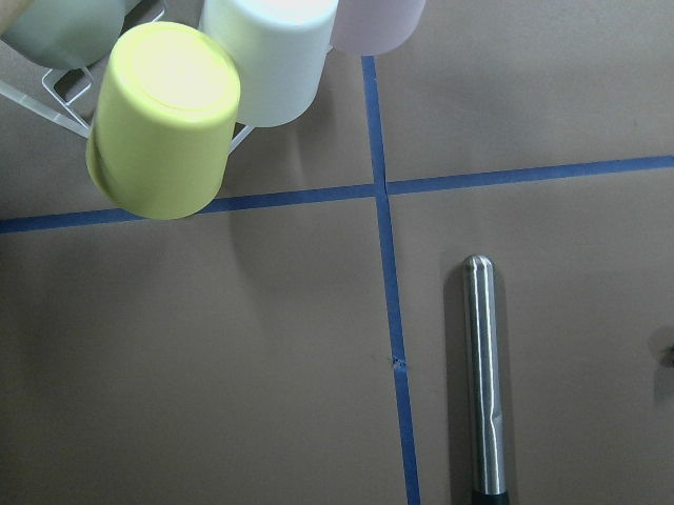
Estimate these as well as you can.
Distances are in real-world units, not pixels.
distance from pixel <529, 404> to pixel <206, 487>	251 millimeters.
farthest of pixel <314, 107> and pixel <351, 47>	Pixel <314, 107>.
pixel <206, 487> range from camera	364 millimeters.
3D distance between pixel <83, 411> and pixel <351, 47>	315 millimeters.
